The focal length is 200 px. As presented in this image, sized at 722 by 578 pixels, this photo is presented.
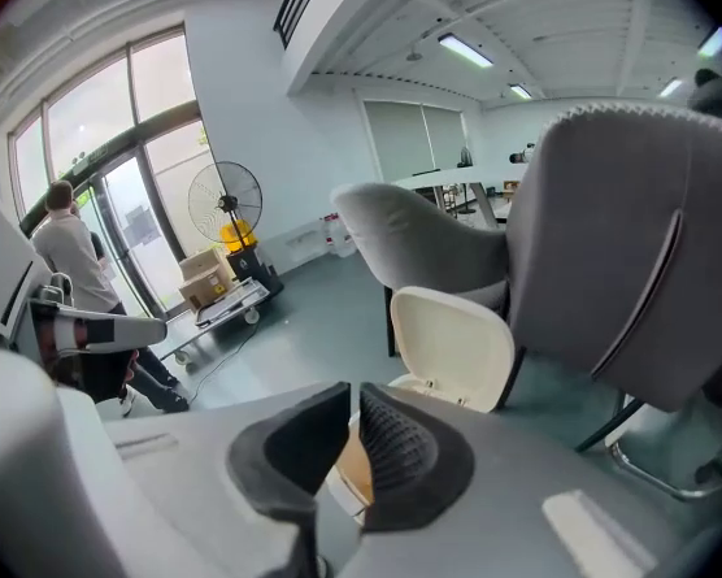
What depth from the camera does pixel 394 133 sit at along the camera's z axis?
314.1 centimetres

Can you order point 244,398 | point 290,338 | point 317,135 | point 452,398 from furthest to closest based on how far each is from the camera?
point 317,135 → point 290,338 → point 244,398 → point 452,398

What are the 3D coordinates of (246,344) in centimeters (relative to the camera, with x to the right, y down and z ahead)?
(-89.2, 43.8, 137.3)

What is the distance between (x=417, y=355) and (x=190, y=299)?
7.928 ft

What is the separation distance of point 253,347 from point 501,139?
22.271 feet

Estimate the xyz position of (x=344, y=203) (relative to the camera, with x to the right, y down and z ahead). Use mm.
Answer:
(-32, -170, 369)

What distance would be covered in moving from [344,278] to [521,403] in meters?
1.66

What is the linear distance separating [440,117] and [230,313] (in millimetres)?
5709

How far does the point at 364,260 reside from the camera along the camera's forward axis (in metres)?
2.23

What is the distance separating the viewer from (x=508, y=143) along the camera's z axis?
147.73 inches

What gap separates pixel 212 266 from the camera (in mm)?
2072

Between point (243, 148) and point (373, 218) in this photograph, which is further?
point (243, 148)

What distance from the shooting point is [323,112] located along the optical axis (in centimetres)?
233.3

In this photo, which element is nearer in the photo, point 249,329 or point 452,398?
point 452,398

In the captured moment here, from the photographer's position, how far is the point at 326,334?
126.4 cm

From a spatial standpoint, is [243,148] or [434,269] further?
[243,148]

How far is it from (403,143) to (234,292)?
3.92 m

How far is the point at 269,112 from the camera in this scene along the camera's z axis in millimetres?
1957

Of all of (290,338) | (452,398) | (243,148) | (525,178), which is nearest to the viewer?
(525,178)

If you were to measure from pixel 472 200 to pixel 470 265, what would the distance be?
5.61 metres

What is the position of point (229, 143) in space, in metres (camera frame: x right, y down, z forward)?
(-1.663, -1.848, 1.859)

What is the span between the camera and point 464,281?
1.271 feet

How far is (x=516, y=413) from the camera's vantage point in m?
0.53
